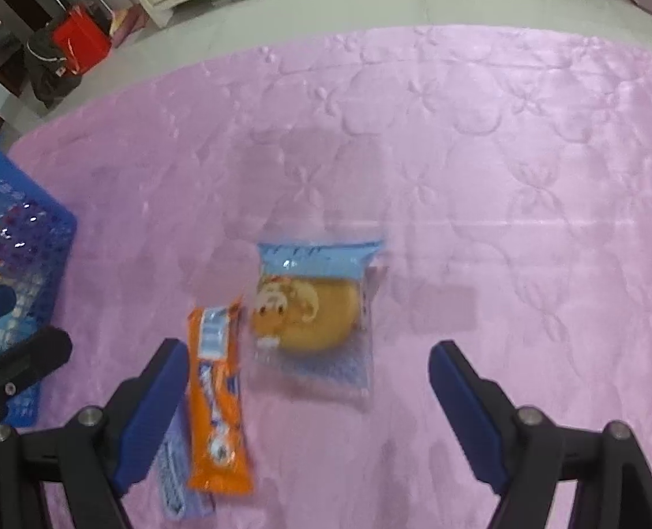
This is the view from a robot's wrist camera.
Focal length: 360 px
orange bar visible: Yes
the blue basket depth from viewpoint: 0.200 m
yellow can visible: No
camera-nearest of the point at (144,287) and the blue pack @ (178,479): The blue pack @ (178,479)
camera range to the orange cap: Can't see any orange cap
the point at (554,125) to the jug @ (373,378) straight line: Can't see any jug
